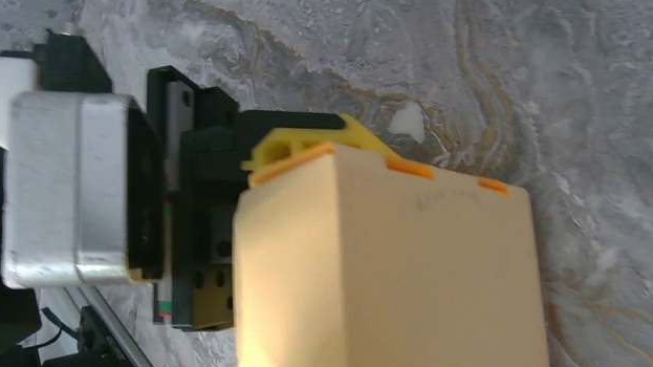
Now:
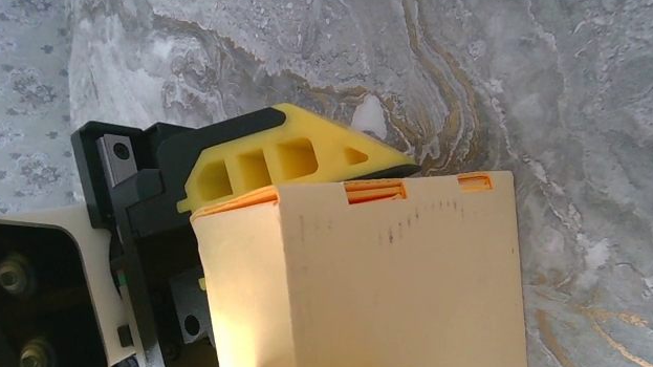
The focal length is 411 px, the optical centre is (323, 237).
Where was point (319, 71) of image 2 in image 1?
[362, 74]
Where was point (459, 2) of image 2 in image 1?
[508, 32]
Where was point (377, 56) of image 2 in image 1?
[423, 68]
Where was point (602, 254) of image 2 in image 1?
[611, 258]
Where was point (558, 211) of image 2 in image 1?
[576, 219]
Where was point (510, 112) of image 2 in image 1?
[544, 132]
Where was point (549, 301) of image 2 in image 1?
[561, 296]
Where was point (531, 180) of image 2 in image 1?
[556, 192]
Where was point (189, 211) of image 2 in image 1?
moved
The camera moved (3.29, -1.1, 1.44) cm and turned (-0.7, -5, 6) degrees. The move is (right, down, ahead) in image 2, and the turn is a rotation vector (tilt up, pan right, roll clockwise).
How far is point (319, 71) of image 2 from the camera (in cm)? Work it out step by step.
In image 1: (362, 74)
Lens distortion: small
Corrected for the turn = (362, 74) rotated by (0.7, 5, -6) degrees = (381, 61)
Disparity in x = 381 - 319 = 62 px
Pixels from centre = 381 - 323 = 58 px
Depth = (focal length * move right - pixels from centre * move ahead) / disparity = (411 * 3.29 - 58 * 1.44) / 62 = (1352.19 - 83.52) / 62 = 1268.67 / 62 = 20.5 cm
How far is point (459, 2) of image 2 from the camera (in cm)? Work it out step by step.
In image 1: (508, 32)
Lens distortion: small
Corrected for the turn = (508, 32) rotated by (0.7, 5, -6) degrees = (530, -4)
Disparity in x = 530 - 459 = 71 px
Pixels from centre = 530 - 323 = 207 px
Depth = (focal length * move right - pixels from centre * move ahead) / disparity = (411 * 3.29 - 207 * 1.44) / 71 = (1352.19 - 298.08) / 71 = 1054.11 / 71 = 14.8 cm
